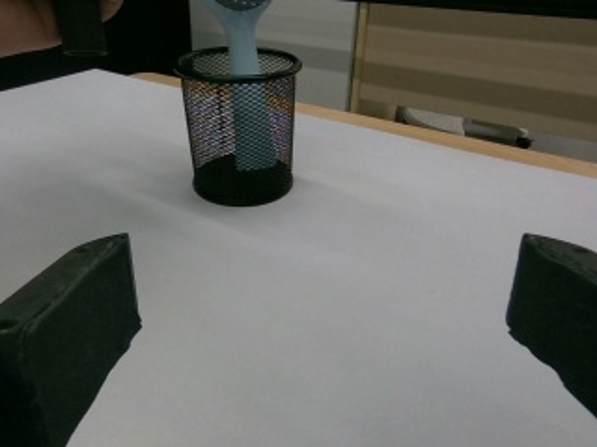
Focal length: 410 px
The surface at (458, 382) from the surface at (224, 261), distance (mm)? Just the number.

145

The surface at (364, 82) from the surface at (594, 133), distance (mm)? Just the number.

742

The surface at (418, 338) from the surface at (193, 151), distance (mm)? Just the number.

207

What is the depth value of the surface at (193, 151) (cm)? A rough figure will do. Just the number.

31

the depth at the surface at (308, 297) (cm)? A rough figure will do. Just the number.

23

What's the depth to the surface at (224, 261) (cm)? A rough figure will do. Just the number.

25

